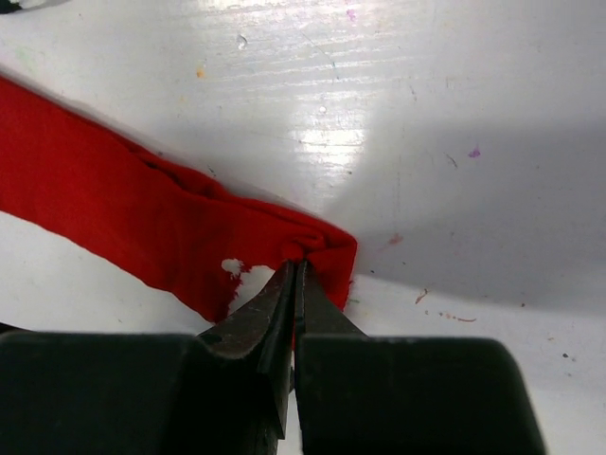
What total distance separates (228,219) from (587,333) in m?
0.140

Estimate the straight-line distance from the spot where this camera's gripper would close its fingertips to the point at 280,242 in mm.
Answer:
14

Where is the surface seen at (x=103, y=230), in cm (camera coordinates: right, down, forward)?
(-10.9, 0.3, 19.5)

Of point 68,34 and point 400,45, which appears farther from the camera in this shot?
point 68,34

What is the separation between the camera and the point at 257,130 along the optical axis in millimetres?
136

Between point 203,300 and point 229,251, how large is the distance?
0.127ft

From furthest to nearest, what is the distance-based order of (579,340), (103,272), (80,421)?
(103,272) > (579,340) > (80,421)

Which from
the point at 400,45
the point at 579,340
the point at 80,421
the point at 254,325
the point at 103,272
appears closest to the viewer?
the point at 80,421

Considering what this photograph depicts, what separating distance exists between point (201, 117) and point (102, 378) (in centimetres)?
12.5

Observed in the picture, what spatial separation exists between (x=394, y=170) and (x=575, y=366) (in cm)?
10.1

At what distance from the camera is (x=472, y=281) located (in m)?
0.135

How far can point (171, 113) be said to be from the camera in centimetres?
14.6

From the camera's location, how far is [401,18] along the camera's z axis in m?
0.102

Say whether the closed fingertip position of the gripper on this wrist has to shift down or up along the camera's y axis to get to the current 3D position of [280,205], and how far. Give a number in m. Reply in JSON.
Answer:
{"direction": "up", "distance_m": 0.027}

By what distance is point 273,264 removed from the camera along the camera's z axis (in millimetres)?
162

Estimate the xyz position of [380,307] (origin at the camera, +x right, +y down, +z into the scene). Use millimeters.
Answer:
(29, 35, 158)

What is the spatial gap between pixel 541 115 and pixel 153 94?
13.4 cm

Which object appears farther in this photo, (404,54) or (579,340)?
(579,340)

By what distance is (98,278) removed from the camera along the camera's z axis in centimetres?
23.0

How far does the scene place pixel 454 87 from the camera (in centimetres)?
10.6

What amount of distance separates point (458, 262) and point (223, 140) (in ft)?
0.323

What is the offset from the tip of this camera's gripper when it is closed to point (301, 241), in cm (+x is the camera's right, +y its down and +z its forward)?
(0.2, -1.2, -0.2)

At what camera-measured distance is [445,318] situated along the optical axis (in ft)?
0.487

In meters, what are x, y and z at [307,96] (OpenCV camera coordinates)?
(-0.001, -0.043, 0.123)

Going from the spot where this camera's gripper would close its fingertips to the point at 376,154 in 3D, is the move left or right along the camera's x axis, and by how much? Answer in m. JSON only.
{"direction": "right", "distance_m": 0.027}

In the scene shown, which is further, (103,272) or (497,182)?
(103,272)

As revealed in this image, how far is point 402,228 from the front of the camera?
135 millimetres
